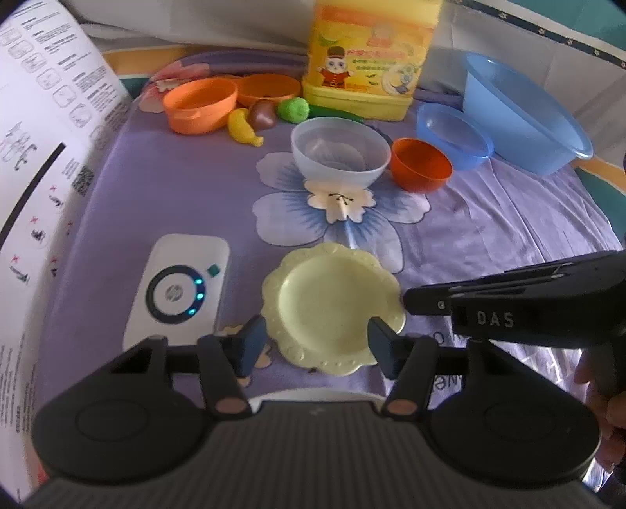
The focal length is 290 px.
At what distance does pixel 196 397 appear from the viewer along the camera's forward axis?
0.491 ft

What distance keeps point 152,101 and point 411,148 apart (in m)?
0.352

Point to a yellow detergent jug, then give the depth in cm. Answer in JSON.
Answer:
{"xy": [367, 58], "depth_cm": 28.2}

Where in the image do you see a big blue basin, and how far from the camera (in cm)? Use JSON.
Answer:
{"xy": [523, 118], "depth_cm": 27.4}

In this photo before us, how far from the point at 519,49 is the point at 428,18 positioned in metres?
0.311

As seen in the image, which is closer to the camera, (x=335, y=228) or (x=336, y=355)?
(x=336, y=355)

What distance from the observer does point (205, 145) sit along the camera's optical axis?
0.287m

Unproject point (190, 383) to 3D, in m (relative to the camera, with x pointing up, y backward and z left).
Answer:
(-0.082, -0.155, 0.078)

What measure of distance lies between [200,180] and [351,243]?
15.3cm

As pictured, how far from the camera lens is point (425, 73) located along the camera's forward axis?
1.321ft

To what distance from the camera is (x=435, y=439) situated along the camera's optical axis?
0.155 ft

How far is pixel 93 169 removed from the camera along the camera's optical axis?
0.932ft

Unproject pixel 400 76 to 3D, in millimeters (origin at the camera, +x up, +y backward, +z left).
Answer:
(219, -306, -106)

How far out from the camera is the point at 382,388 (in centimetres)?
16.9

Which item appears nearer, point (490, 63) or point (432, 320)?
point (432, 320)

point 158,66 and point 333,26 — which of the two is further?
point 158,66

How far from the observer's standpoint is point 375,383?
0.171 m

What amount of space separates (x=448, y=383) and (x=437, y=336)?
36 mm

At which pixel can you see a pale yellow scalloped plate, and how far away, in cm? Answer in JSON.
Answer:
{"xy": [331, 305], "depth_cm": 20.0}

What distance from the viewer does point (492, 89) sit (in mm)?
292
